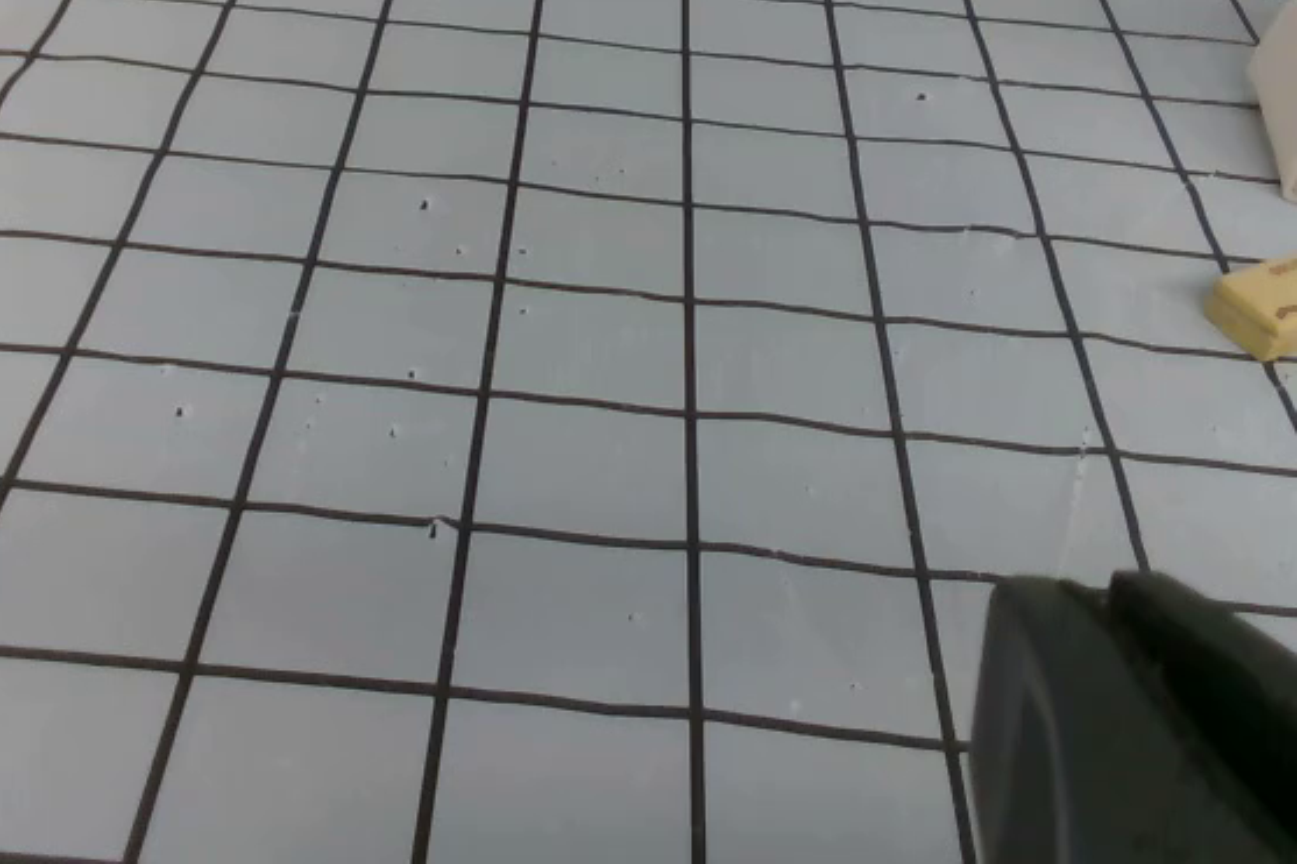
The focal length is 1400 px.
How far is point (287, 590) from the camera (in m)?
0.291
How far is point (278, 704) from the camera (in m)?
0.272
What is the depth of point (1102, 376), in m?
0.354
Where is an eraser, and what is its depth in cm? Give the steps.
Position in the image: (1253, 303)
Opposite edges: (1250, 268), (1250, 352)
Span in pixels = 352 - 268 = 84 px
True span ≈ 2.3 cm
Distance = focal length * true span / span in pixels = 1400 * 2.3 / 84 = 38.3 cm
